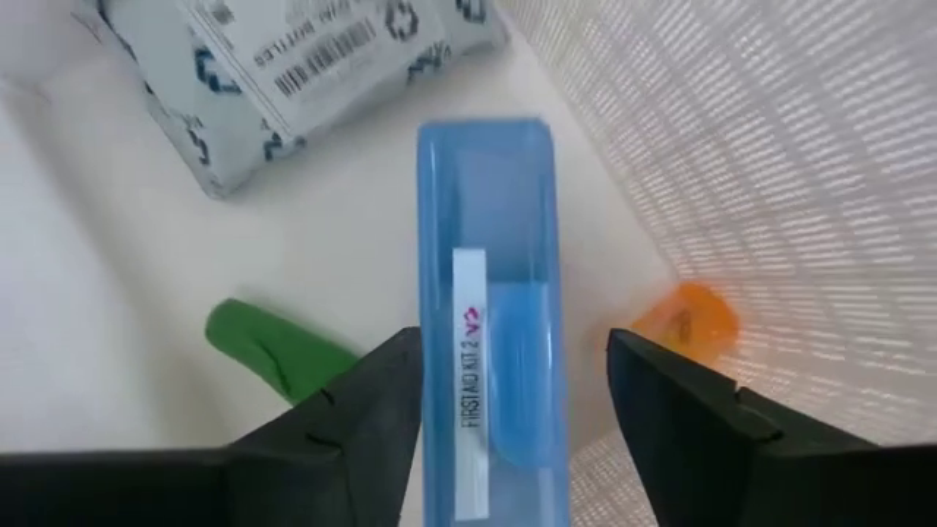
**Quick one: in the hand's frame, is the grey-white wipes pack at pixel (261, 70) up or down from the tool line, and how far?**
Up 0.063 m

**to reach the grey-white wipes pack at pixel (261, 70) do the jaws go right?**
No

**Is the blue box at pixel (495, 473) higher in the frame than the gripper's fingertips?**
No

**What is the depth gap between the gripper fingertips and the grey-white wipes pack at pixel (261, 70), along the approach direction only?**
0.142 m

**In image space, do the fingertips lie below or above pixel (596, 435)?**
Above

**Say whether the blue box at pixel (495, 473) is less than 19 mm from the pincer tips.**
No

